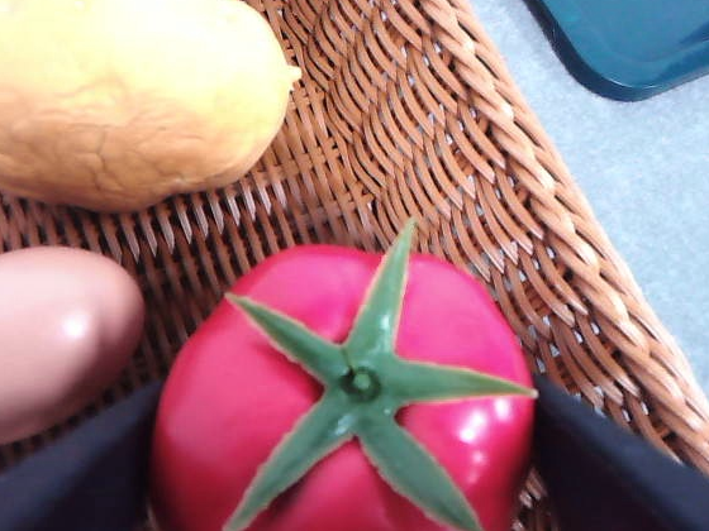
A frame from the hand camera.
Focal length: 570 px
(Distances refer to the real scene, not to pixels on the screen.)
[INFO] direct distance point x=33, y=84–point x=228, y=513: 104 mm
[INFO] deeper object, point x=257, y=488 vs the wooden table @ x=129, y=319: No wooden table visible
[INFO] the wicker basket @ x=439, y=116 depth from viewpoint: 158 mm
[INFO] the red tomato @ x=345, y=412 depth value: 93 mm
